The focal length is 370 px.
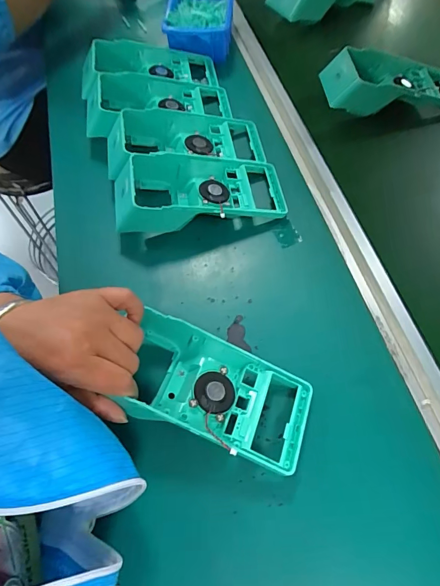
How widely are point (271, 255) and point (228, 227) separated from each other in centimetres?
6.2

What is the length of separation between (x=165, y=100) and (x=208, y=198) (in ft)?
0.611

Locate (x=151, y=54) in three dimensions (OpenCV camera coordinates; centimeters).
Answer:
(-10.1, -35.1, 55.1)

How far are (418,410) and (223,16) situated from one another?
573 millimetres

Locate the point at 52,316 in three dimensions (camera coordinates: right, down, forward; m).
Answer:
(-0.122, 0.017, 0.272)

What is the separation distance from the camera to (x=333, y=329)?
366mm

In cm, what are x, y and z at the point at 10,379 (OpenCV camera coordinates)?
(-12.5, 5.2, 22.4)

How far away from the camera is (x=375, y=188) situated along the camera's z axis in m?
0.617

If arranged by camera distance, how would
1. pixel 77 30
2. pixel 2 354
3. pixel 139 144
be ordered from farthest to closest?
1. pixel 77 30
2. pixel 139 144
3. pixel 2 354

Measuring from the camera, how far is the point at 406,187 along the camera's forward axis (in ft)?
1.997

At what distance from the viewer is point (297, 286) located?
1.273 feet

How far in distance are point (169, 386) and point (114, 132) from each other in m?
0.307

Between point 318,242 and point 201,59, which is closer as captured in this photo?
point 318,242

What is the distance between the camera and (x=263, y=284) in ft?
1.277

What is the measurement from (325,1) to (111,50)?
35.3 centimetres

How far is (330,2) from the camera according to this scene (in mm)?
604

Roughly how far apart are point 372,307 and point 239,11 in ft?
1.900

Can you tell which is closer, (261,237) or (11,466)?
(11,466)

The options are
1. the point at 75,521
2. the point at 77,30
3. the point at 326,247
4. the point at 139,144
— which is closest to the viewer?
the point at 75,521

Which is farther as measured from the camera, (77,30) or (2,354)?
(77,30)

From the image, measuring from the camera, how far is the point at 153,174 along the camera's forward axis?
43.1 cm

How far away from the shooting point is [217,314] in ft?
1.236

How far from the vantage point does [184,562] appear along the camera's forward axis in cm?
28.4
